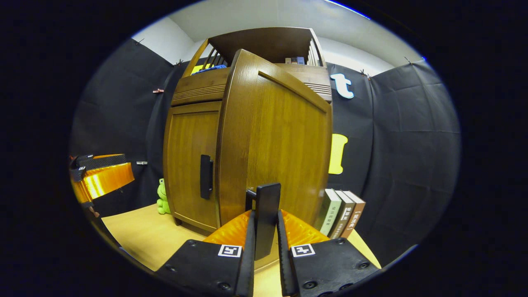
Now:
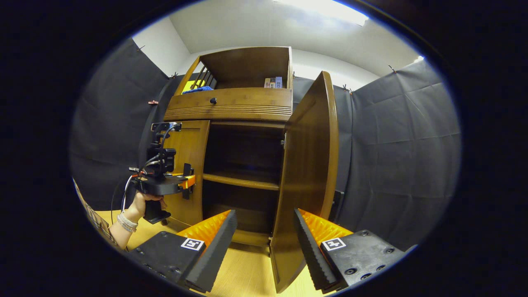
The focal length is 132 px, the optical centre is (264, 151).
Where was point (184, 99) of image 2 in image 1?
[195, 80]
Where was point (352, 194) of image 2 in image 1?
[374, 182]
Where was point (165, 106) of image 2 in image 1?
[171, 91]
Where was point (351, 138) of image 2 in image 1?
[372, 124]
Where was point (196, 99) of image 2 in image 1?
[209, 78]
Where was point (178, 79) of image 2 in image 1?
[184, 65]
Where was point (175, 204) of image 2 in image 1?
[192, 203]
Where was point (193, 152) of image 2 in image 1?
[211, 139]
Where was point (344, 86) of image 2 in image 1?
[361, 71]
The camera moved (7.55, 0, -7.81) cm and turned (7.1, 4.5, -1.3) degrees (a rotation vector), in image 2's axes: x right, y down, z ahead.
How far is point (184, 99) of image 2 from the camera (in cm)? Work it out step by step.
In image 1: (195, 80)
Lens distortion: too large to triangulate
Estimated depth ≈ 47.3 cm
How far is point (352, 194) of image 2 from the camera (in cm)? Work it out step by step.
In image 1: (374, 182)
Lens distortion: too large to triangulate
Estimated depth ≈ 83.4 cm
